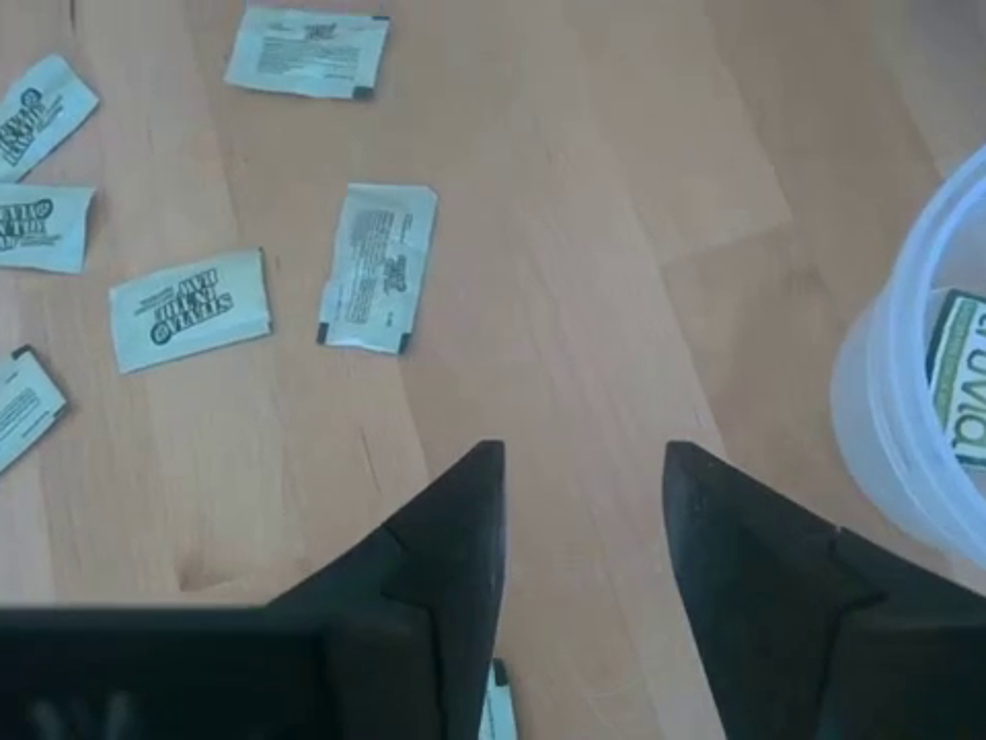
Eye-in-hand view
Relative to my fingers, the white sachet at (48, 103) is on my left.
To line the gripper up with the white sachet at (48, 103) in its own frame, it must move 6.2 cm up.
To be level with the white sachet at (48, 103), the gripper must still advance 20.0 cm.
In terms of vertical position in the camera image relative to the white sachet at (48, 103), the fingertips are further down.
